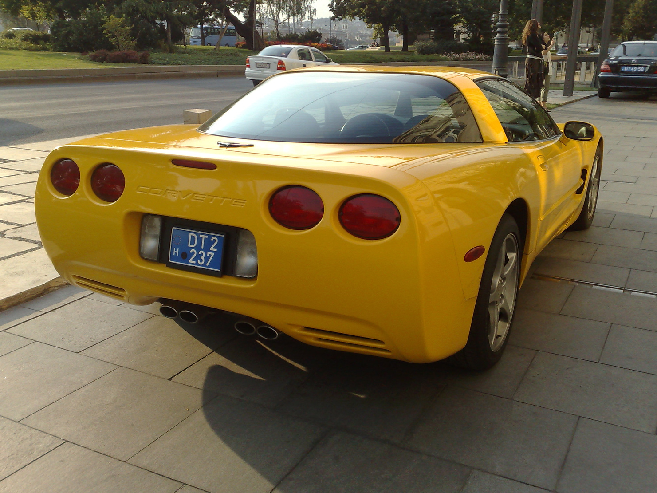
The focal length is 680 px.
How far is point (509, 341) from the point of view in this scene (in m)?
3.57

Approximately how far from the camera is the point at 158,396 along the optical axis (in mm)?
2955

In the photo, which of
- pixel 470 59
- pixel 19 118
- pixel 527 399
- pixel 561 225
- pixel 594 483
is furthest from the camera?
pixel 470 59

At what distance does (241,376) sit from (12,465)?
3.39 ft

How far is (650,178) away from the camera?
8164mm

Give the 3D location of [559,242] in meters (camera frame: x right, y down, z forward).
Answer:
(1.83, -0.03, 5.42)

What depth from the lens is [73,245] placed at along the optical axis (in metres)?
3.04

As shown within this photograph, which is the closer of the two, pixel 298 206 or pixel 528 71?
pixel 298 206

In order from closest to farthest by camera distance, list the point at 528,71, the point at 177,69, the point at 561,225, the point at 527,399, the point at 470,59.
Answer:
the point at 527,399 < the point at 561,225 < the point at 528,71 < the point at 177,69 < the point at 470,59

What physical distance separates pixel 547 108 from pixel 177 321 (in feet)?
44.0

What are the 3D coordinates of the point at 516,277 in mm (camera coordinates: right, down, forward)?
(935, 152, 3393)

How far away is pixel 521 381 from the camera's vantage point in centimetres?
312

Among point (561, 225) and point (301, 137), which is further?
point (561, 225)

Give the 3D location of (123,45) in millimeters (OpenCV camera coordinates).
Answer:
(-10384, -10158, 34219)

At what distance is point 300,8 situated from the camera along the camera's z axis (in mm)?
60457

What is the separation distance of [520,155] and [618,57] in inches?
701

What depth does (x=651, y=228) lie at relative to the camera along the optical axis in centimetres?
584

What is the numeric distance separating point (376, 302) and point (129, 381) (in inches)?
51.8

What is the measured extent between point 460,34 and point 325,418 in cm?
5809

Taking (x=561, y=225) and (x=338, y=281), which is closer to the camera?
(x=338, y=281)

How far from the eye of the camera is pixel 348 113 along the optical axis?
3.24m

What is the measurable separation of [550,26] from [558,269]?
175 ft

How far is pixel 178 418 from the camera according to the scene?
2787mm
